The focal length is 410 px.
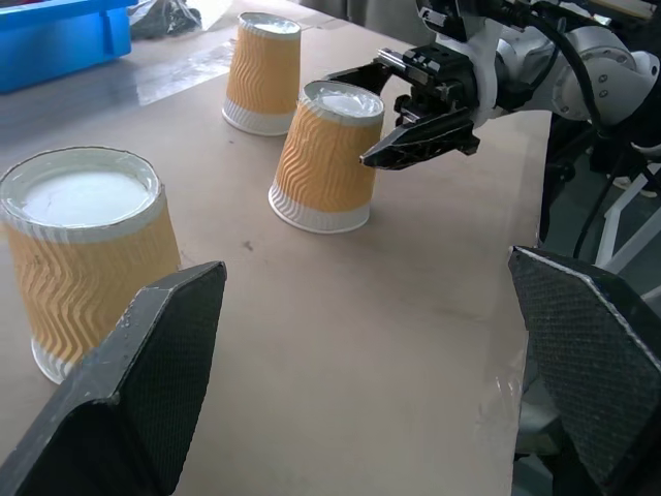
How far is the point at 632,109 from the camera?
0.986 ft

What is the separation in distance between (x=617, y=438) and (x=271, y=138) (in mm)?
339

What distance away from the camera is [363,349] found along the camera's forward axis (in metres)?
0.217

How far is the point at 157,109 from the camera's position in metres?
0.366

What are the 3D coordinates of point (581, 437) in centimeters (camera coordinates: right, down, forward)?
(4.4, 3.3, 7.1)

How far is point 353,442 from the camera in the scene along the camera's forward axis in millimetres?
179

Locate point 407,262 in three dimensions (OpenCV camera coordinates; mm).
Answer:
(51, 9, 275)

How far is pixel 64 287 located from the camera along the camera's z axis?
0.141 meters

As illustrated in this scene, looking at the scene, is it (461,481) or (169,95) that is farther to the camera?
(169,95)

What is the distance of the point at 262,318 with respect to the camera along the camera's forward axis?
0.718 ft

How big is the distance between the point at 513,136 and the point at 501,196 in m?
0.153

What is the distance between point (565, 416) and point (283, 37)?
1.073 feet

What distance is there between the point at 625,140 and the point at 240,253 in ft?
1.017

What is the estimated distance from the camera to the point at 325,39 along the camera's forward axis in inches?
23.03

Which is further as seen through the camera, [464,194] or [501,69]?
[464,194]

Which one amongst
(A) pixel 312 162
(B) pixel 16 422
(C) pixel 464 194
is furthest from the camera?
(C) pixel 464 194

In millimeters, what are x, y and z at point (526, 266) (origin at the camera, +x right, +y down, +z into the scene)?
(44, 4, 91)

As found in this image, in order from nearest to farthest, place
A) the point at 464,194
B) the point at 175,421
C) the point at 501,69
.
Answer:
the point at 175,421 < the point at 501,69 < the point at 464,194

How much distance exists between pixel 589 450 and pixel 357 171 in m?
0.217

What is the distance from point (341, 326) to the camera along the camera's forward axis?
0.226 metres

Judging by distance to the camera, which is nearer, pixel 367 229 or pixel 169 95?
pixel 367 229

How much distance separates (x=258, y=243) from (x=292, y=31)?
185 mm

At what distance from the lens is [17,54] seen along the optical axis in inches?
12.67
